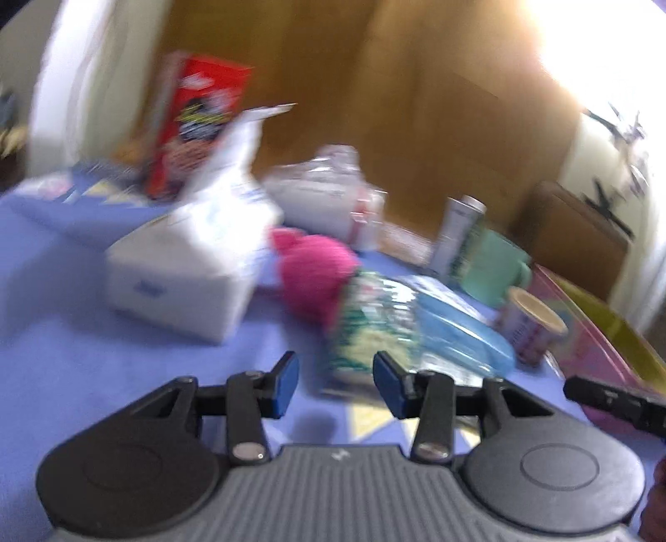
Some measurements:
Give me the range from the camera to the blue plastic pouch at (457, 333).
Answer:
approx. 23.5 centimetres
Give me the range from the camera to the white tissue box at (183, 271).
Answer:
approx. 14.7 centimetres
Give me the range from the camera to the red box at (195, 121).
Answer:
approx. 28.4 centimetres
Give me the range from the camera to the point at (285, 184).
Answer:
approx. 36.1 centimetres
Give me the range from the camera to the point at (475, 233).
Answer:
approx. 39.4 centimetres
Give me the range from the camera to the green patterned packet at (374, 321).
Answer:
approx. 18.7 centimetres
What's the z-distance of the point at (293, 275) from the camera?
Answer:
approx. 20.9 centimetres
Of the point at (342, 283) and the point at (512, 48), which sits deeper in the scene?
Answer:
the point at (512, 48)
